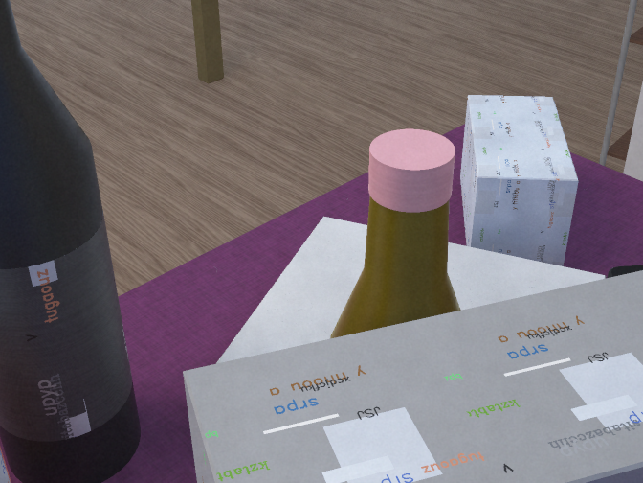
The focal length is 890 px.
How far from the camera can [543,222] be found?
62.0cm

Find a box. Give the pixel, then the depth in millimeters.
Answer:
[517, 177], 602 millimeters

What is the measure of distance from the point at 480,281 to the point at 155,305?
22.1 centimetres

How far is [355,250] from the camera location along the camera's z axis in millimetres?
614

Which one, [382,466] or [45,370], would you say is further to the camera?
[45,370]

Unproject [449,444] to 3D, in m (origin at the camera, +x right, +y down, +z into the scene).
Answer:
(0.030, 0.048, 0.211)

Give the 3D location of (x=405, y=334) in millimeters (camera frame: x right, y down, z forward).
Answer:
(23, 25, 244)

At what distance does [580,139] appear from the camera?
2.587 metres

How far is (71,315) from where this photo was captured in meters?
0.421

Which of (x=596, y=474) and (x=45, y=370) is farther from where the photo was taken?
(x=45, y=370)

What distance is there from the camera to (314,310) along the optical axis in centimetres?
56.0

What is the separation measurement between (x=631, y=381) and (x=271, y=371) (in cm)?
9.2

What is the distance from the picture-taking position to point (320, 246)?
61.8 centimetres

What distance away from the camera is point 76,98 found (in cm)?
285.4

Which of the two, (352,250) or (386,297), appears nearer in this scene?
(386,297)

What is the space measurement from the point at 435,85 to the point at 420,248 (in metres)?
2.649

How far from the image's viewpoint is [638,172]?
1.739 metres

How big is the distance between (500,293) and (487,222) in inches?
2.70
